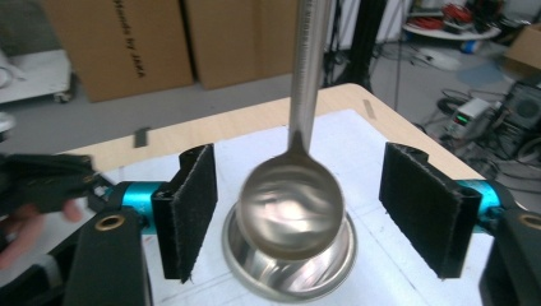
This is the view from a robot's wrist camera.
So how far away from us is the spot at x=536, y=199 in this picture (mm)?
1178 mm
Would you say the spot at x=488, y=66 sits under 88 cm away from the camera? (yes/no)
no
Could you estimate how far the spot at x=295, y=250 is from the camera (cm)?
17.3 cm
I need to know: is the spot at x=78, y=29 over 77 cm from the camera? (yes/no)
yes
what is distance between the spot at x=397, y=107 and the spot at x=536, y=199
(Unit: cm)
78.7 cm
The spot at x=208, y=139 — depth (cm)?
45.2 cm
